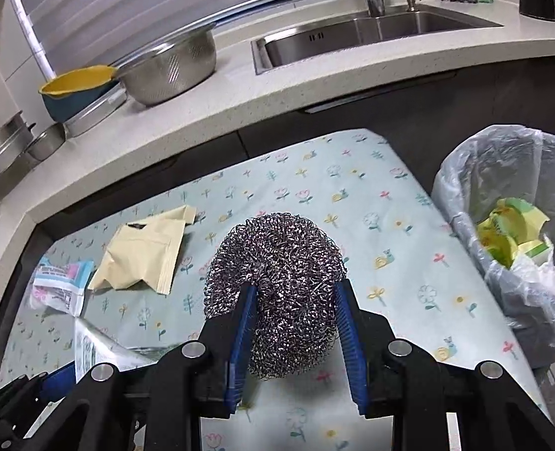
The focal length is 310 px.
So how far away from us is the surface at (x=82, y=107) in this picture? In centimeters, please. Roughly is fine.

71

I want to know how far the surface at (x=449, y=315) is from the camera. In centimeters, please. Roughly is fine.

20

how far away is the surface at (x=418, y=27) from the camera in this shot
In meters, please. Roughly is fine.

0.72

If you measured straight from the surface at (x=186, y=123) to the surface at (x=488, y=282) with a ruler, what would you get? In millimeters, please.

452

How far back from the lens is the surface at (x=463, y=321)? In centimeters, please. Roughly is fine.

19

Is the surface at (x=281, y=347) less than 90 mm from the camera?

no

